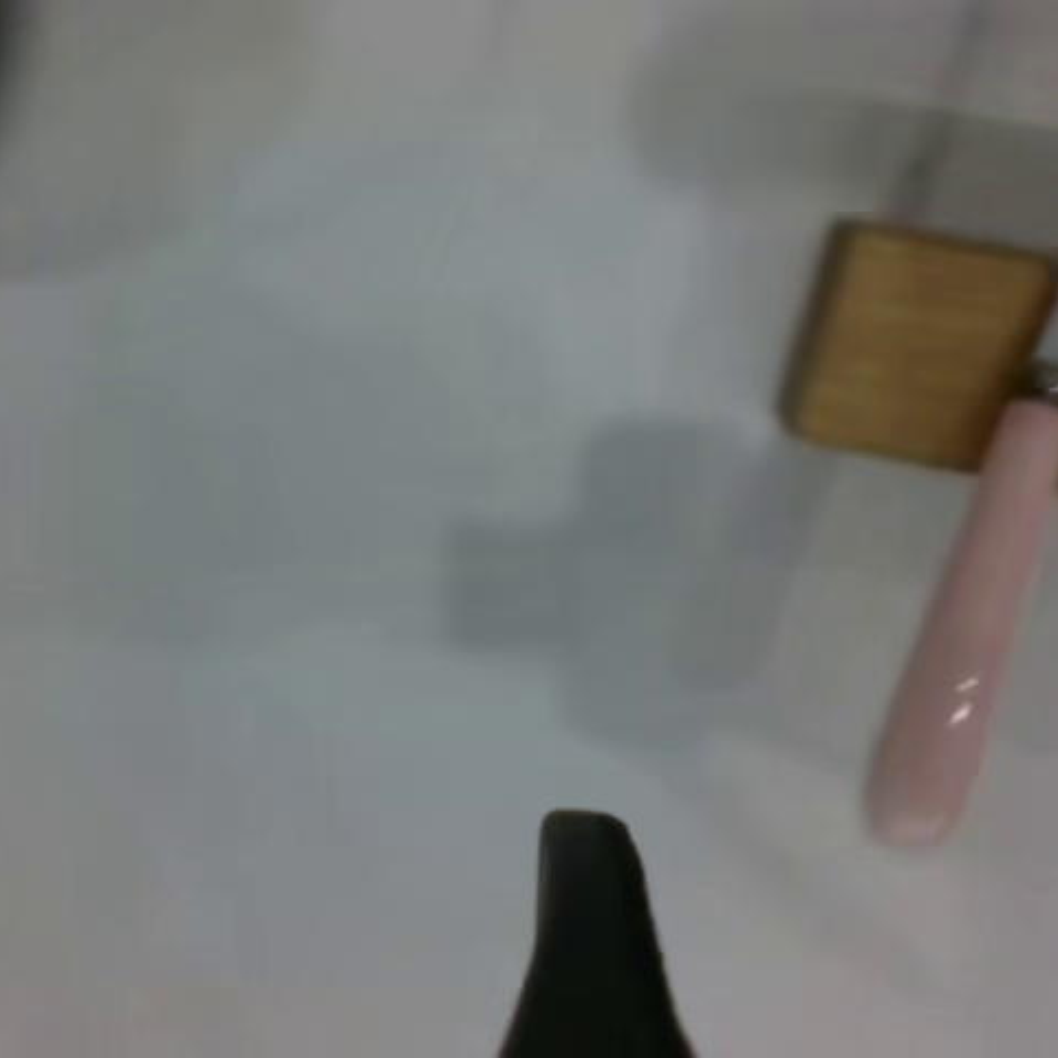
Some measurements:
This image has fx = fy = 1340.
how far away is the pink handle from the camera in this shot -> 19 cm
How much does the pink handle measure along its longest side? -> 7 cm
